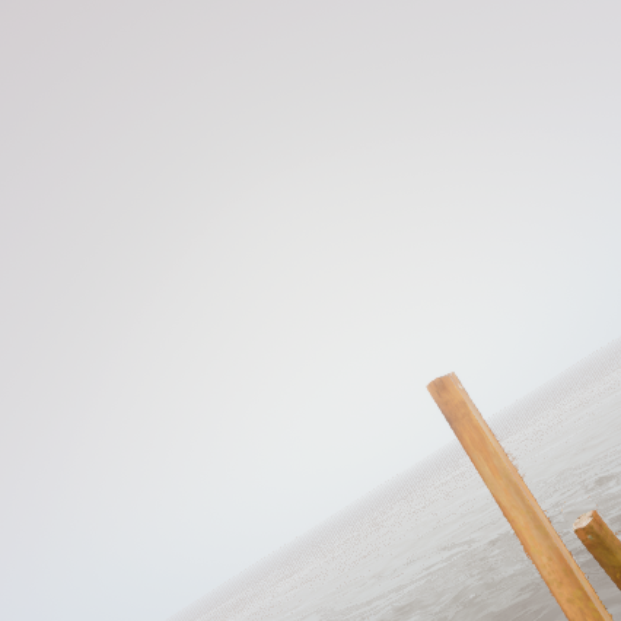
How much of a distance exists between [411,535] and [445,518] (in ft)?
14.0

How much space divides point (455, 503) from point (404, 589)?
78.1 feet

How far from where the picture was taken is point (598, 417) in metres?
46.0

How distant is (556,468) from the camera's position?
112ft

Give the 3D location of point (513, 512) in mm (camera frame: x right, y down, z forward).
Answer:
(2080, 2066, 4819)

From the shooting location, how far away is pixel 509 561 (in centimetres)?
2061

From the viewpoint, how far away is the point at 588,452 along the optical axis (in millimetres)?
32823

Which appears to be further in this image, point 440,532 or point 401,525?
point 401,525

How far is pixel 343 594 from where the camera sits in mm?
37590

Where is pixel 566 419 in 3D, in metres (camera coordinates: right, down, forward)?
(34.11, 14.54, 62.43)

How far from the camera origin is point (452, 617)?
18408 millimetres

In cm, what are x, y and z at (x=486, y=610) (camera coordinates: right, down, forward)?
(633, 1078, 1709)

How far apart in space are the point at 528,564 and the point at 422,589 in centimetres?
800

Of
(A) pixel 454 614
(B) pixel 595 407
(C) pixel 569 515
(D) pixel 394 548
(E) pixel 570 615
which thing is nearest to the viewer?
(E) pixel 570 615

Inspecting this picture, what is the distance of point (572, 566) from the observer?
4.56 metres

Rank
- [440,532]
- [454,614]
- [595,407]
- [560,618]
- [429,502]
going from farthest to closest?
[429,502] → [595,407] → [440,532] → [454,614] → [560,618]

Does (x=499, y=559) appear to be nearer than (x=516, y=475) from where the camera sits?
No

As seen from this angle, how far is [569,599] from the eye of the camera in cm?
450

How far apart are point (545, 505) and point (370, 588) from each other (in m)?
14.2

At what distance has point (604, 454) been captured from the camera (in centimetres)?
2944

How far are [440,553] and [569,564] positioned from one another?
2968 centimetres

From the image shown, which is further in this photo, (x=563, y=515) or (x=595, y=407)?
(x=595, y=407)

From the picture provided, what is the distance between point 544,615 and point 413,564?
65.4 ft
